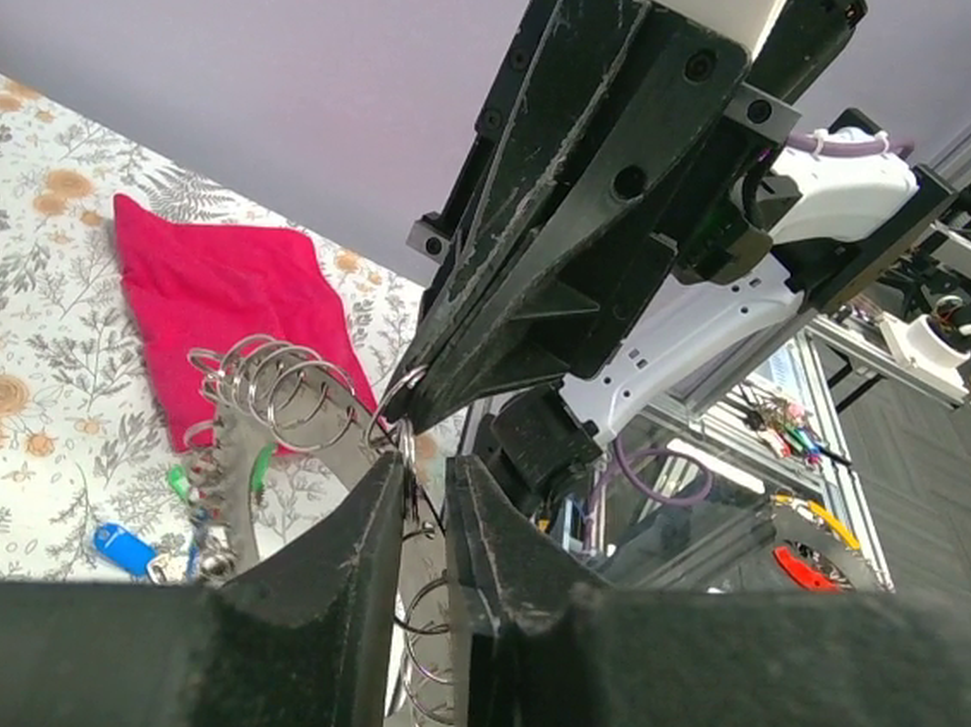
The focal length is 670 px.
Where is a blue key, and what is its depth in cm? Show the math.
Position in the image: (114, 542)
Opposite edges: (97, 531), (147, 565)
Size in pixels = sqrt((147 - 97)^2 + (565 - 531)^2) = 60 px
Real size ≈ 4.2 cm
Depth = focal length * real size / size in pixels = 670 * 4.2 / 60 = 46.9 cm
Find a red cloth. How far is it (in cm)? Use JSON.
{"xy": [205, 287], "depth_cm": 63.7}
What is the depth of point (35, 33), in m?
0.763
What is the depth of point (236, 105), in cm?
77.0
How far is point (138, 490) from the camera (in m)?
0.510
